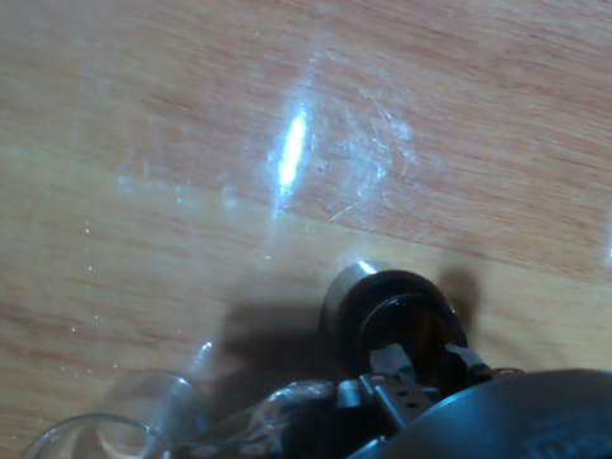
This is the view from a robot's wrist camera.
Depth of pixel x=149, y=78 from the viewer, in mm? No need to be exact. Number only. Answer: 316
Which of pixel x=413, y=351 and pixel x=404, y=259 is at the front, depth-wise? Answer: pixel x=413, y=351
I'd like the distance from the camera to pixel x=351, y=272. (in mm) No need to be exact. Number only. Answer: 315
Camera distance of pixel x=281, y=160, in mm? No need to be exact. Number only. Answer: 320
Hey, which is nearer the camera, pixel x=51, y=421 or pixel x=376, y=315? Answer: pixel x=376, y=315
